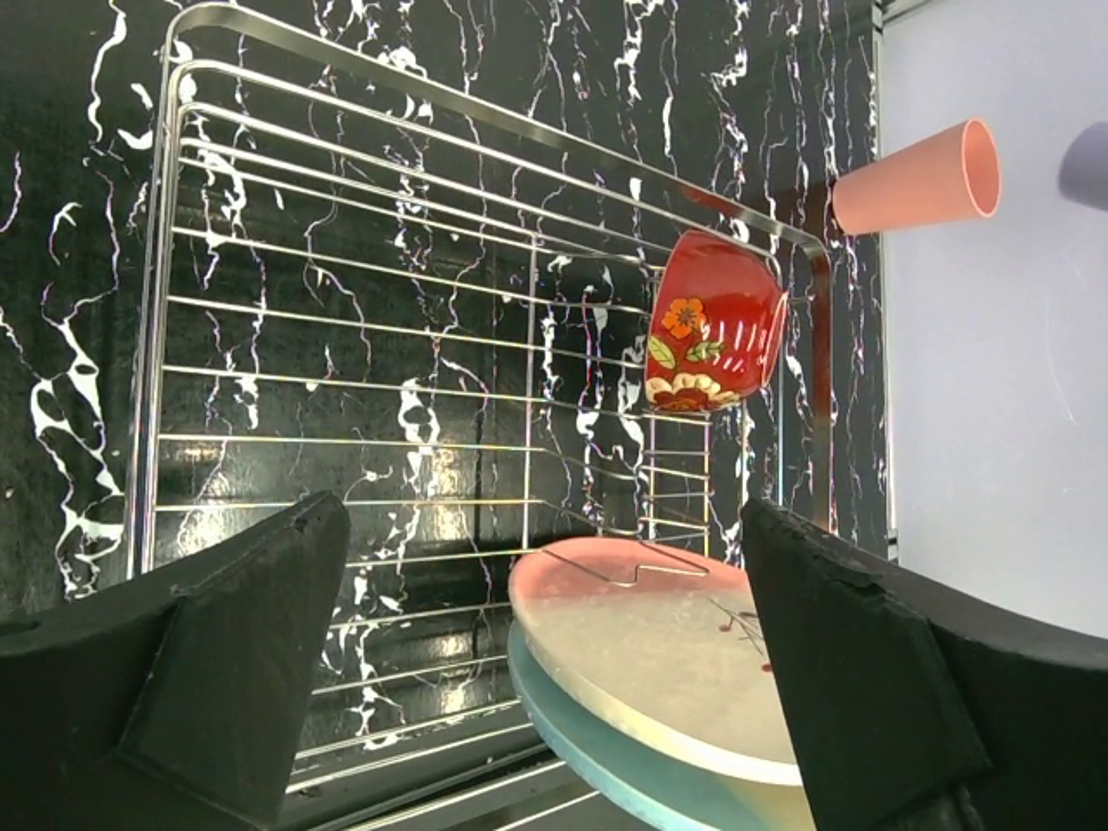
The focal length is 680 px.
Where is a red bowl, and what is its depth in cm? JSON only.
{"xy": [721, 307], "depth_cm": 37.9}
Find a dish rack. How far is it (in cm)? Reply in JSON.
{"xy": [402, 276], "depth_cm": 38.1}
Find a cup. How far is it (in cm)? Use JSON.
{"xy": [940, 180], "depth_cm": 59.0}
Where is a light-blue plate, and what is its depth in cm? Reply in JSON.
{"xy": [670, 795], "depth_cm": 26.6}
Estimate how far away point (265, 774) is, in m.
0.106
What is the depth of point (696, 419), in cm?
53.8
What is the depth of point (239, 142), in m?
0.328
